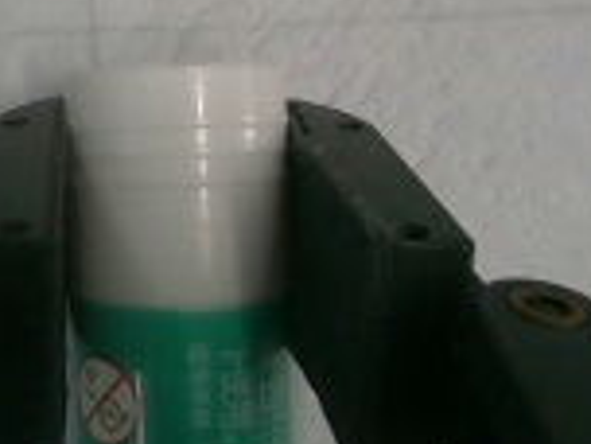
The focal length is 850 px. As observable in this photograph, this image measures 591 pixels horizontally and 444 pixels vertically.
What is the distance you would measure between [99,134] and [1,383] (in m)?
0.028

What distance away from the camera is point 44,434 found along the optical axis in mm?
76

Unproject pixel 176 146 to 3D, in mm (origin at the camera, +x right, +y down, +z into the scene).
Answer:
(-12, -8, 87)

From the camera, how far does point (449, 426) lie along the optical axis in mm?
82

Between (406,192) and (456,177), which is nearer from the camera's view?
(406,192)

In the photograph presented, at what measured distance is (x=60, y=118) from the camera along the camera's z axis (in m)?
0.100

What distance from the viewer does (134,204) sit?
0.087m

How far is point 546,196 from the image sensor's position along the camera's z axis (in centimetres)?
13.0

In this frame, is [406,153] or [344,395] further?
[406,153]

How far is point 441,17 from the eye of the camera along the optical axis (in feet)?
0.402

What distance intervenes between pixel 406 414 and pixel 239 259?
0.022 meters

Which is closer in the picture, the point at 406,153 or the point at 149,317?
the point at 149,317

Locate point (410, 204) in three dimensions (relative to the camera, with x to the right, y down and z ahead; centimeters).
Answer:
(1.0, -0.2, 8.2)

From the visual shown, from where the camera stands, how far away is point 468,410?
7.9cm

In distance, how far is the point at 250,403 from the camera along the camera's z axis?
9.1 cm

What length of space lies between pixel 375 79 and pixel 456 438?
55 mm

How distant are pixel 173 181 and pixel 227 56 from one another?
0.107 feet

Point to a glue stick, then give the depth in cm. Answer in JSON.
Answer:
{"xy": [180, 418], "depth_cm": 8.8}
